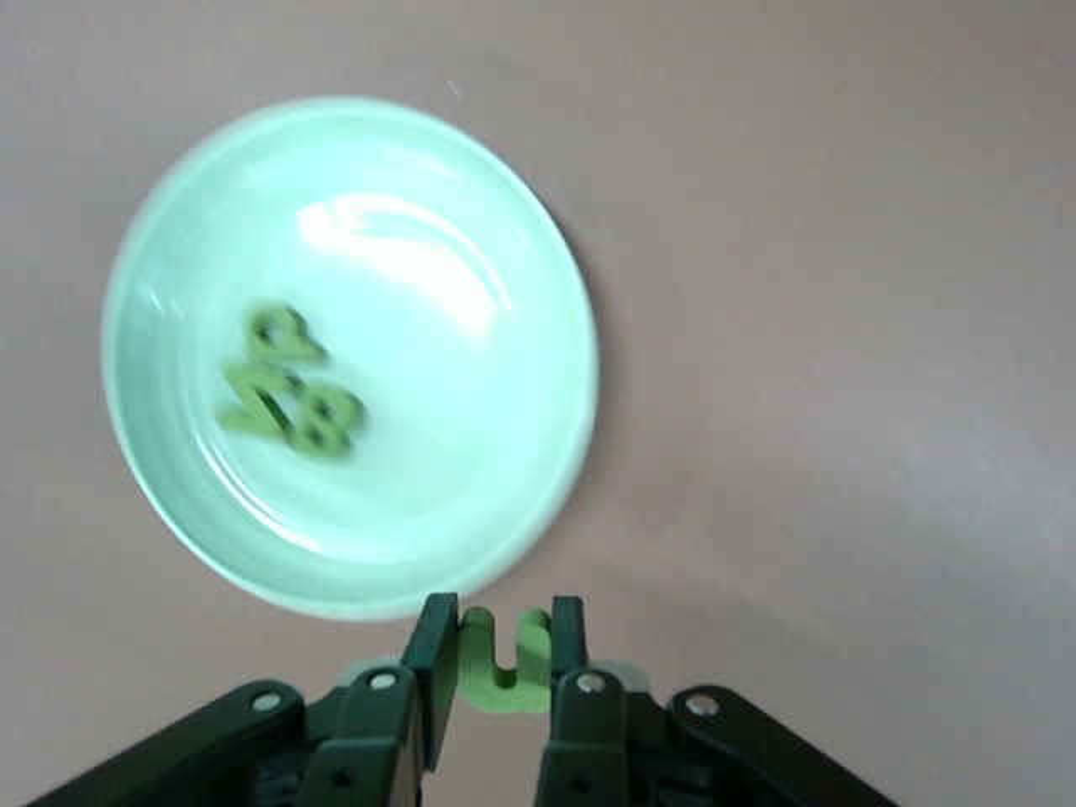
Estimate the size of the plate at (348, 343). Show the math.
Real span ≈ 20.5 cm
Edge pixels: (166, 176), (533, 542)
Span in pixels = √((533 − 166)² + (542 − 176)²) = 518 px
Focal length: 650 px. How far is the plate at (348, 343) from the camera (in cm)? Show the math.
Depth = focal length × real span / span in pixels = 650 × 20.5 / 518 = 25.7 cm
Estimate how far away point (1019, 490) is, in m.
0.251
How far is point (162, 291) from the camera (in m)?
0.270
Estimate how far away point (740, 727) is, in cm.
10.4
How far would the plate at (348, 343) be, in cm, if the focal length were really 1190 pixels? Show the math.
Depth = focal length × real span / span in pixels = 1190 × 20.5 / 518 = 47.1 cm
